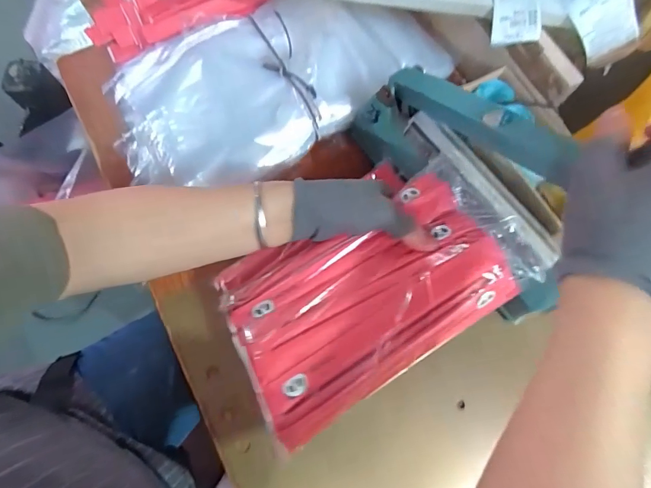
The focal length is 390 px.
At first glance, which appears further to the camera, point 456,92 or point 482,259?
point 456,92

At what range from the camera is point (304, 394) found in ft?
1.01

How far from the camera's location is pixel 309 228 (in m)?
0.35

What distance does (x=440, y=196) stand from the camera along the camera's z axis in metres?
0.36

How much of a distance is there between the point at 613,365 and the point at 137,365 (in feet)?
1.53

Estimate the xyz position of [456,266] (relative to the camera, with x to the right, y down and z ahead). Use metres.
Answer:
(0.113, 0.020, 0.333)

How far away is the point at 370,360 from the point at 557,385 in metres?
0.14

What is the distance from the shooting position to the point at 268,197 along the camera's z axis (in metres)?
0.34

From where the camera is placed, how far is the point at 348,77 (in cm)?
49.5

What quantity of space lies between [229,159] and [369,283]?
9.57 inches

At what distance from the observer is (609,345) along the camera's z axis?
0.663 feet

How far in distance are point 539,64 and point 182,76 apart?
429 millimetres

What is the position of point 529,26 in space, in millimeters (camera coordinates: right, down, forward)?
(225, -240, 429)

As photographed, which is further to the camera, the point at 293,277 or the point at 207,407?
the point at 207,407

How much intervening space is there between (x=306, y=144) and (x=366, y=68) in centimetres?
12.5

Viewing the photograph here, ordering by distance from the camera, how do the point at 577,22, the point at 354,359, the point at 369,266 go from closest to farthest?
1. the point at 354,359
2. the point at 369,266
3. the point at 577,22

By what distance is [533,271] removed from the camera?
0.34m

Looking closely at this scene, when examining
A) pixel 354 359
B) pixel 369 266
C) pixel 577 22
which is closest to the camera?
pixel 354 359

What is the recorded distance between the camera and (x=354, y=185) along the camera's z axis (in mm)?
356

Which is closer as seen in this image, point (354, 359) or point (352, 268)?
point (354, 359)

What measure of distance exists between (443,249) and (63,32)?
2.872 ft

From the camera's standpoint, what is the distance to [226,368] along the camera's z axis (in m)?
0.48

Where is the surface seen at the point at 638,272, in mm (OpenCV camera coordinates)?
(154, 14, 191)
